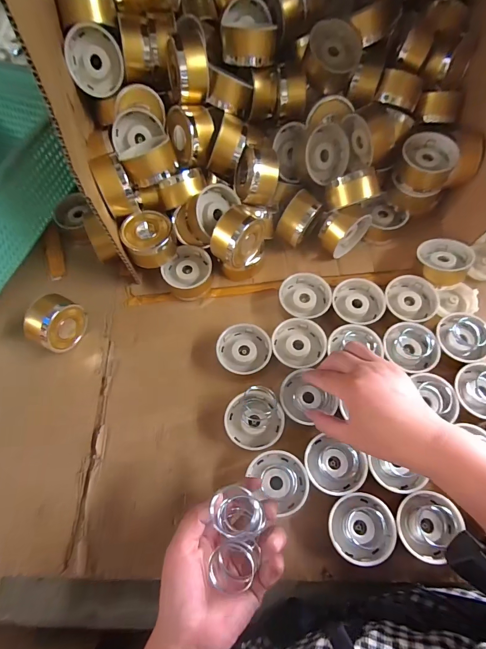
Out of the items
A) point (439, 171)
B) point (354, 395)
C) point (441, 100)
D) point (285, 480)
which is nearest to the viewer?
point (354, 395)

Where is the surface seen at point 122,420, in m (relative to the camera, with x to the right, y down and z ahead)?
(-0.148, 0.122, 0.403)

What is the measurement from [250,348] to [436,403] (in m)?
0.226

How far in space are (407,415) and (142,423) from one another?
291 millimetres

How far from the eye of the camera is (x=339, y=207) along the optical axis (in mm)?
458

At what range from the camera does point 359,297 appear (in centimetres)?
45.0

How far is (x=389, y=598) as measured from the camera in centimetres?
29.1

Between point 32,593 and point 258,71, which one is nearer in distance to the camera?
point 32,593

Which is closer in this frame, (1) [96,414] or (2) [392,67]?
(1) [96,414]

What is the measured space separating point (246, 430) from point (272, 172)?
31.2 centimetres

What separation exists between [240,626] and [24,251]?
0.517 metres

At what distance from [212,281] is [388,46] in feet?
1.247

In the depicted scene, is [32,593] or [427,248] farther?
[427,248]

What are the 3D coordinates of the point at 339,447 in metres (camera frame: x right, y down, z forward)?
(0.108, 0.141, 0.363)

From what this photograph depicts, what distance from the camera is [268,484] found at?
34.5cm

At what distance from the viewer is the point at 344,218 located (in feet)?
1.516

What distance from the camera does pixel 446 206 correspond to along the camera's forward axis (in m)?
0.499

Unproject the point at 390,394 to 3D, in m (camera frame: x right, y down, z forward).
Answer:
(0.130, 0.065, 0.293)

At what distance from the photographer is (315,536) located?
0.337 metres

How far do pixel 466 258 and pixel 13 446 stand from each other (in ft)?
2.049

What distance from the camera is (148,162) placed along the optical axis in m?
0.443

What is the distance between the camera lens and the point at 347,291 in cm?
46.4

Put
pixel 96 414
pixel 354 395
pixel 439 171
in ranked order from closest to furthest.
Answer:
1. pixel 354 395
2. pixel 96 414
3. pixel 439 171
